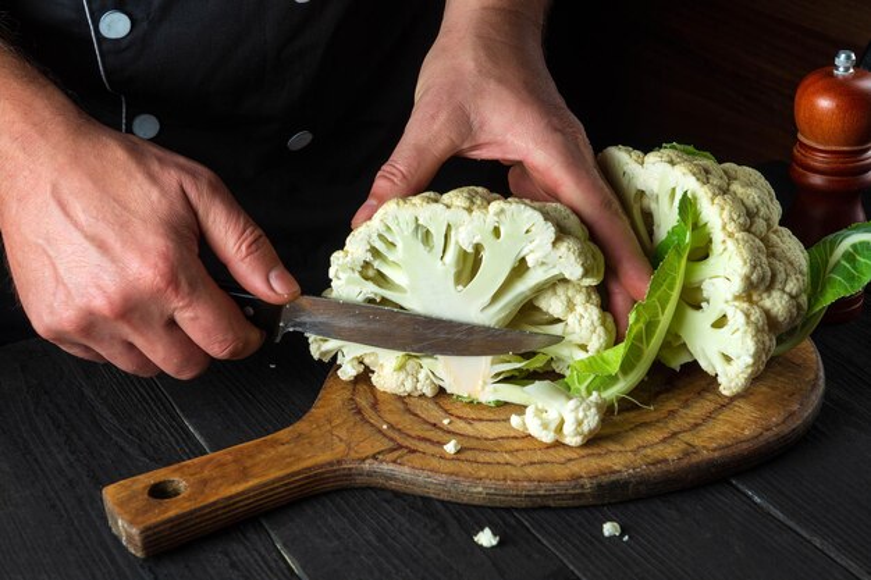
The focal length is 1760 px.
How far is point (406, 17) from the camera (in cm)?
119.1
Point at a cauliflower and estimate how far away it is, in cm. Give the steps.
Location: (479, 288)
Edge pixels: (348, 241), (604, 349)
Size in the image = √((604 − 348)² + (349 − 241)²) = 278 px
Actual size ≈ 14.6 cm
Distance = focal length × actual size / size in the image = 1760 × 14.6 / 278 = 92.4 cm
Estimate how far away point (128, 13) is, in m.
1.042
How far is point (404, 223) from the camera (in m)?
0.915
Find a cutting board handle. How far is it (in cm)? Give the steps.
Location: (234, 484)
Edge pixels: (112, 526), (370, 445)
Size in the image = √((370 − 112)² + (526 − 445)²) = 270 px
Actual size ≈ 13.2 cm
Distance = focal length × actual size / size in the image = 1760 × 13.2 / 270 = 86.0 cm
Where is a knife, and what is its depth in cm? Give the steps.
Location: (387, 327)
Edge pixels: (231, 296), (560, 341)
Size in the image = √((560 − 231)² + (341 − 296)²) = 332 px
Actual size ≈ 17.6 cm
Distance = focal length × actual size / size in the image = 1760 × 17.6 / 332 = 93.3 cm
